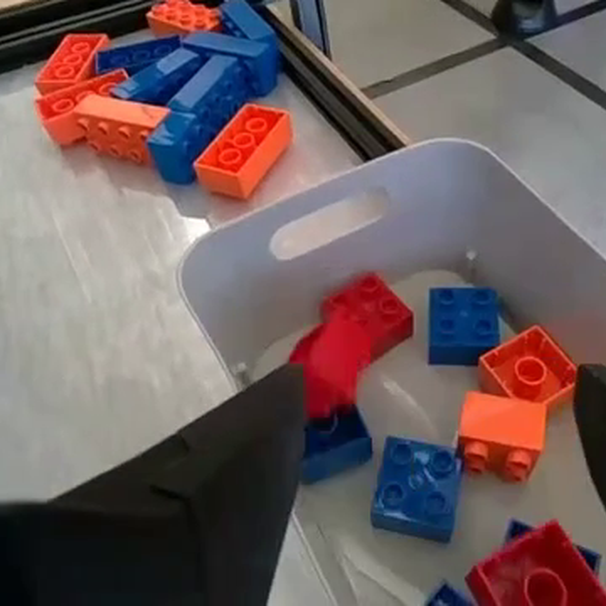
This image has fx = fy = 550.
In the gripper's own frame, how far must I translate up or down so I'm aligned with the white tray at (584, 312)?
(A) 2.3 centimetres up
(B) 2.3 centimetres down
(B) 2.3 centimetres down
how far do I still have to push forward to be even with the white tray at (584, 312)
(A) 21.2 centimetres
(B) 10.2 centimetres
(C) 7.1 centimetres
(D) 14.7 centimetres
(B) 10.2 centimetres
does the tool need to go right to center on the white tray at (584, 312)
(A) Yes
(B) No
(A) Yes
